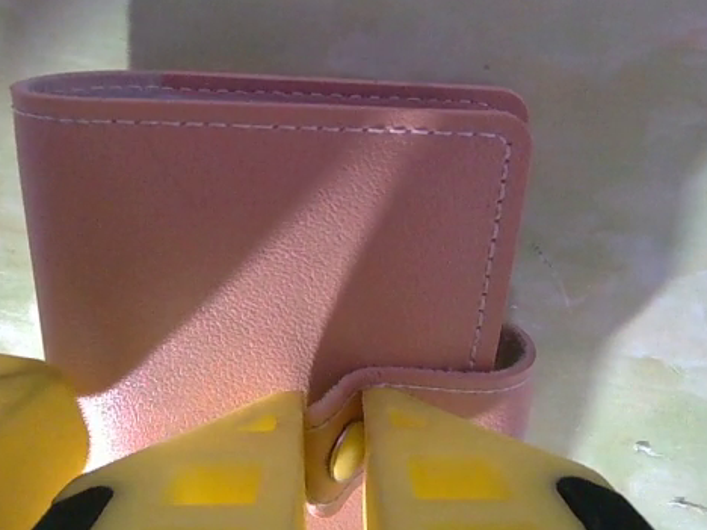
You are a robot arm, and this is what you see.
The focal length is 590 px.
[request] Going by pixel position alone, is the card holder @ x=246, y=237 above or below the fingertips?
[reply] Above.
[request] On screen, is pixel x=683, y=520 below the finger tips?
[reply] Yes.
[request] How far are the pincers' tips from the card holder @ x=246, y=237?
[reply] About 3.3 centimeters.
